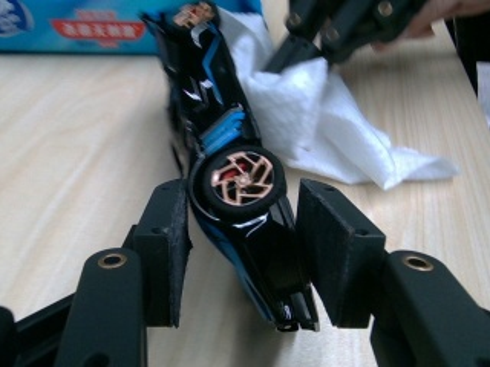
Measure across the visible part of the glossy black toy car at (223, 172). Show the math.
Real size ≈ 2.5 cm
Opposite edges: (187, 184), (275, 157)
Size in pixels = √((275 − 187)² + (184 − 157)²) = 92 px
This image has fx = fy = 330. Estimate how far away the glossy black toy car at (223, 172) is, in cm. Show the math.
Depth = focal length × real size / size in pixels = 330 × 2.5 / 92 = 9.0 cm
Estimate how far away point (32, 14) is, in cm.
21.5
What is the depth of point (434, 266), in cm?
6.5
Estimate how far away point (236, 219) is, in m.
0.085
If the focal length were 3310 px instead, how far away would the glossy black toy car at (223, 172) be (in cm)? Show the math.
Depth = focal length × real size / size in pixels = 3310 × 2.5 / 92 = 89.9 cm
